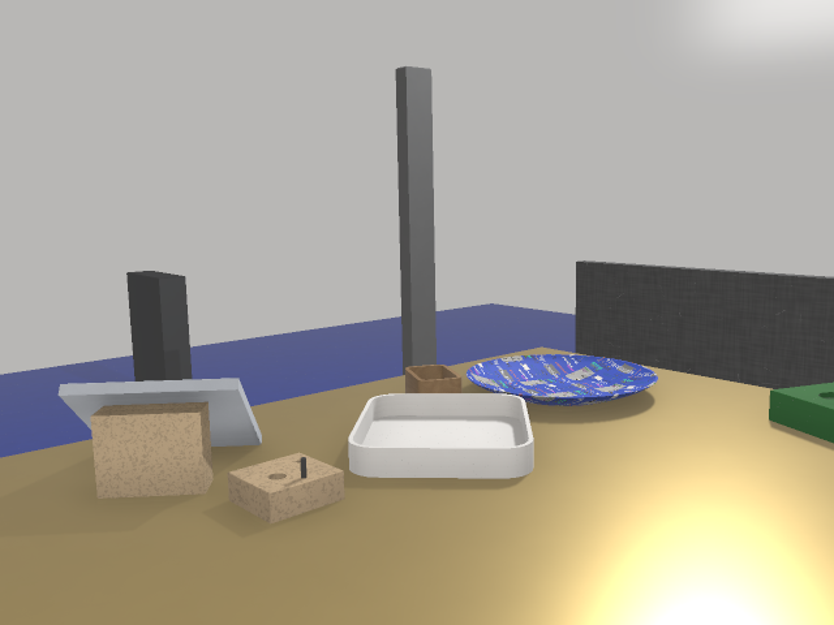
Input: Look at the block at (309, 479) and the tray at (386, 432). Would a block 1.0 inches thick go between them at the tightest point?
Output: yes
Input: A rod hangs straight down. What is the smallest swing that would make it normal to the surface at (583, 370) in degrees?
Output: about 22 degrees
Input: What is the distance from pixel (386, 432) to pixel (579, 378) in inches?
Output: about 12.4 inches
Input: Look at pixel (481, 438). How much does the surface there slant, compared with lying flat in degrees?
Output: about 0 degrees
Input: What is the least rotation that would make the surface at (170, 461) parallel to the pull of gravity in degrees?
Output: about 0 degrees
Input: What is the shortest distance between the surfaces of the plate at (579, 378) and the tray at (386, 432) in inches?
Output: about 0.6 inches
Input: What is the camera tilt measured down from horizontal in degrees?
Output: about 9 degrees
